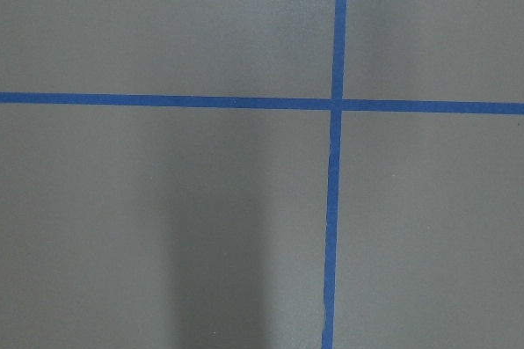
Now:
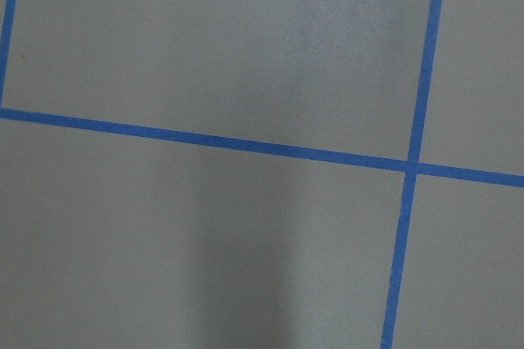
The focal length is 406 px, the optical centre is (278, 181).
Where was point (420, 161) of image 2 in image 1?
[343, 98]
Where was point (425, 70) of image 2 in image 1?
[339, 8]
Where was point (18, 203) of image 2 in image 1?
out of view
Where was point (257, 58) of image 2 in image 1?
[175, 12]
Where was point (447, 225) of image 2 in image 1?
[376, 158]
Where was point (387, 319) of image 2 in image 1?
[328, 257]
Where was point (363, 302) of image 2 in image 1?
[303, 243]
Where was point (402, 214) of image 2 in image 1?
[331, 151]
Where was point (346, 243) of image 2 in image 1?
[281, 186]
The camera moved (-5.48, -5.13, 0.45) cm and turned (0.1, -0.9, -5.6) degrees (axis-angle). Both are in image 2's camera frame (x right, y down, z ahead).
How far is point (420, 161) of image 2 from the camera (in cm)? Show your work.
Same point in image 1: (343, 98)
Lens distortion: small
Without the rotation = (343, 98) rotated by (-0.1, 0.9, 5.6) degrees = (357, 106)
Parallax in x = 357 - 420 = -63 px
Pixels from centre = 357 - 278 = 79 px
Depth = (focal length * move right - pixels from centre * move ahead) / parallax = (406 * (-5.48) - 79 * 0.45) / (-63) = (-2224.88 - 35.55) / (-63) = -2260.43 / (-63) = 35.9 cm
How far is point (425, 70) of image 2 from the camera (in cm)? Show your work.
Same point in image 1: (339, 8)
Lens distortion: small
Without the rotation = (339, 8) rotated by (-0.1, 0.9, 5.6) degrees = (362, 15)
Parallax in x = 362 - 425 = -63 px
Pixels from centre = 362 - 278 = 84 px
Depth = (focal length * move right - pixels from centre * move ahead) / parallax = (406 * (-5.48) - 84 * 0.45) / (-63) = (-2224.88 - 37.8) / (-63) = -2262.68 / (-63) = 35.9 cm
